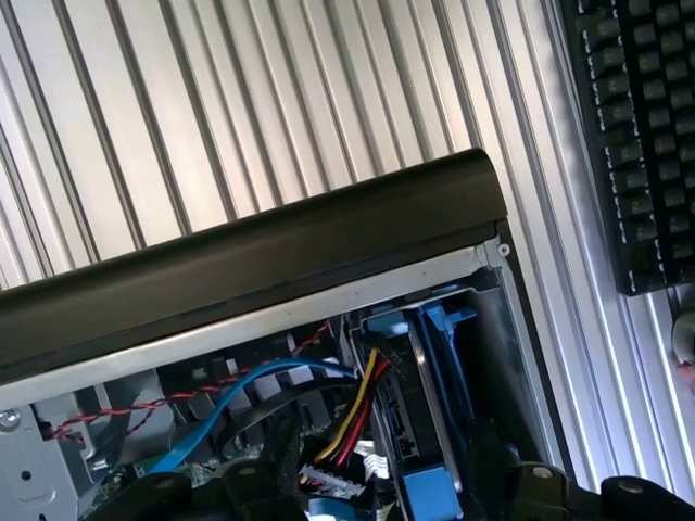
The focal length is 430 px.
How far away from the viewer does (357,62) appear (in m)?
0.334

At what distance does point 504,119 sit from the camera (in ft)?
1.107

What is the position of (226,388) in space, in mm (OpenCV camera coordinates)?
(-69, 70, 245)

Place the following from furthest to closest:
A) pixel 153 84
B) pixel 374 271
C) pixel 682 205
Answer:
pixel 153 84, pixel 682 205, pixel 374 271

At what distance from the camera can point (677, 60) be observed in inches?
11.79

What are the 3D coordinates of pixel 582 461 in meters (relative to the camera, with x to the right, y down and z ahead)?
(0.201, 0.167, 0.360)

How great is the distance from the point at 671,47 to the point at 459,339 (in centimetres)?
26.5

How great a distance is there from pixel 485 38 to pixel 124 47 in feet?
0.933

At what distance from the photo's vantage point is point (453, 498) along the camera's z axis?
0.644 ft

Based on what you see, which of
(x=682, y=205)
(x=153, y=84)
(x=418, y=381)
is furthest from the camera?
(x=153, y=84)

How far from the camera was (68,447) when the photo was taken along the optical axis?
0.847 feet

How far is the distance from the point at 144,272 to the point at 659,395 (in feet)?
1.325

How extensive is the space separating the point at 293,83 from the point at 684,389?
1.341 feet

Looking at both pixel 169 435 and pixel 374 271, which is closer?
pixel 374 271

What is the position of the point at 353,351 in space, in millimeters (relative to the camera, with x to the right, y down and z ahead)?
(3, 38, 192)

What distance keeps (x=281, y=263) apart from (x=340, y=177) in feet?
0.599

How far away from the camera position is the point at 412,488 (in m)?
0.196

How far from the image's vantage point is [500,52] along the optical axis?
1.093ft

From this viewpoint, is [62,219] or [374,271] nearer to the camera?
[374,271]

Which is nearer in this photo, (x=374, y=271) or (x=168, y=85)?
(x=374, y=271)

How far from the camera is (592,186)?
1.120 feet

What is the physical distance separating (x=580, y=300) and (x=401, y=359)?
0.227 metres

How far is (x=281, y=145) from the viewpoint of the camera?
339mm
